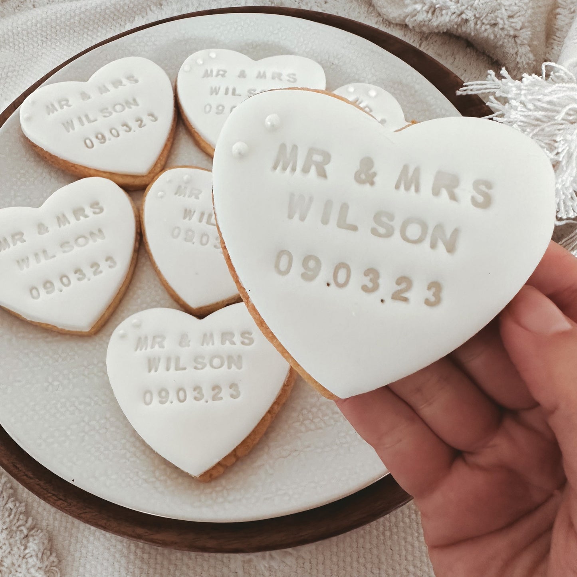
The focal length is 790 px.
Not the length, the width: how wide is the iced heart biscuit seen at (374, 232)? 70 millimeters.
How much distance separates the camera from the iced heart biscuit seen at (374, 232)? 164 millimeters.
